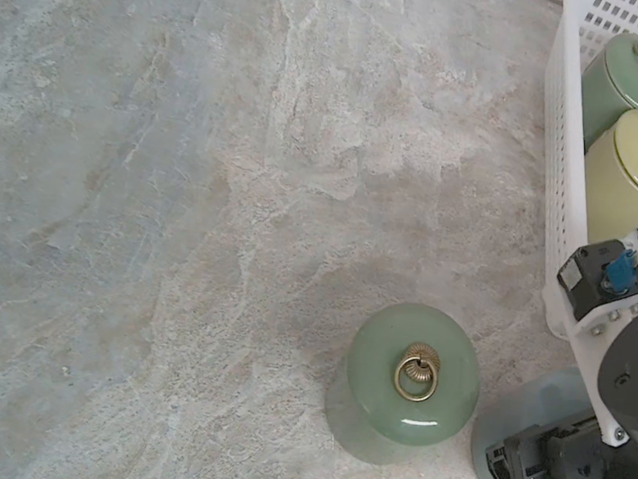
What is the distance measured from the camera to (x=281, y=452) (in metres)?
0.351

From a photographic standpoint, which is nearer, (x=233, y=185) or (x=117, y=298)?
(x=117, y=298)

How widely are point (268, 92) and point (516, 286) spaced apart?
237 millimetres

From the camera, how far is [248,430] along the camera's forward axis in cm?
35.5

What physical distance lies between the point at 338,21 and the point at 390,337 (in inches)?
11.73

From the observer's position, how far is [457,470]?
1.168 ft

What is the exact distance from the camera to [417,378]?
0.287 meters

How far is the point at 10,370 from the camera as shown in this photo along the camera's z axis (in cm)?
35.7

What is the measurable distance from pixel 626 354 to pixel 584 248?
9.0 centimetres

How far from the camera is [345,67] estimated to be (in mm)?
479

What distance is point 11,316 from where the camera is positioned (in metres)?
0.369

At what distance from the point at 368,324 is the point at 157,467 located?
0.474 feet

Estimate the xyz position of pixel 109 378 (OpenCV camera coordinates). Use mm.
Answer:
(-115, 78, 359)

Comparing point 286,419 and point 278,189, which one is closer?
point 286,419

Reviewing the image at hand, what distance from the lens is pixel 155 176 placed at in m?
0.416

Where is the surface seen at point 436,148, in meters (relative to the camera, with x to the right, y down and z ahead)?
(0.099, -0.071, 0.462)

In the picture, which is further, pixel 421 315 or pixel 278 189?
pixel 278 189

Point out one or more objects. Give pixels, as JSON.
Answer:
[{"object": "white perforated basket", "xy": [564, 42]}]
